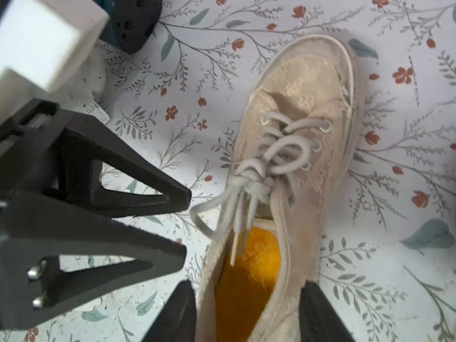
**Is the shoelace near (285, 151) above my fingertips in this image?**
yes

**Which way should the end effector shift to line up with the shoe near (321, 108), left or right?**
right

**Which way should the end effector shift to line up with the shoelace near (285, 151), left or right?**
right

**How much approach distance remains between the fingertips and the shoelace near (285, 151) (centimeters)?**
9.3 centimeters

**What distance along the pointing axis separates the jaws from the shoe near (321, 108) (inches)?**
5.2 inches

